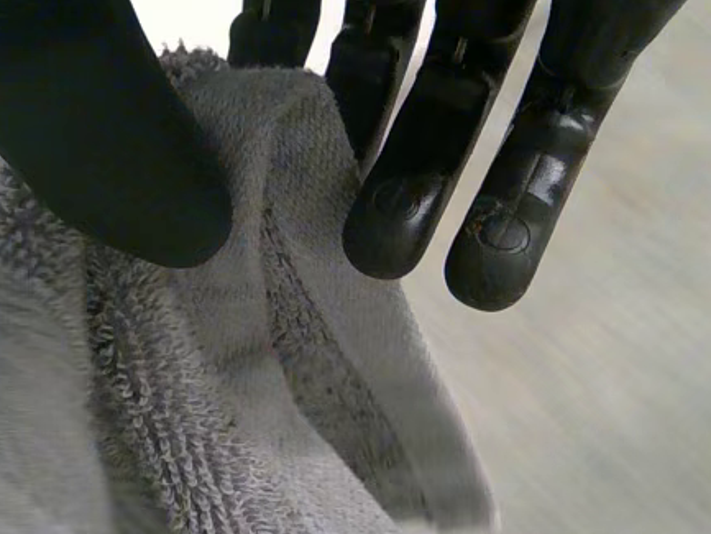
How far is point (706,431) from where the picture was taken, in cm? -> 56.8 cm.
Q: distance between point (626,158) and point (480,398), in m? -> 0.301 m.
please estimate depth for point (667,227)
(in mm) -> 665 mm.
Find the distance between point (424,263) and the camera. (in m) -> 0.742 m.
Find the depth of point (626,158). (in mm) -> 717 mm.
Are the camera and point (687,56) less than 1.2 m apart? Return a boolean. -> True
